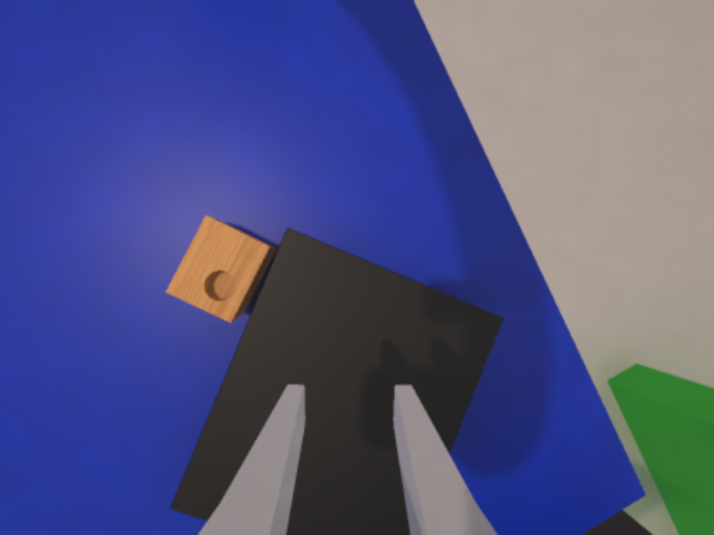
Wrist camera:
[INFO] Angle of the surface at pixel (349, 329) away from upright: 90°
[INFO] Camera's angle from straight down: 6°
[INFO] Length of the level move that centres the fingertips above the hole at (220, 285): 9 cm
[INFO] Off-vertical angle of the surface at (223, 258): 90°
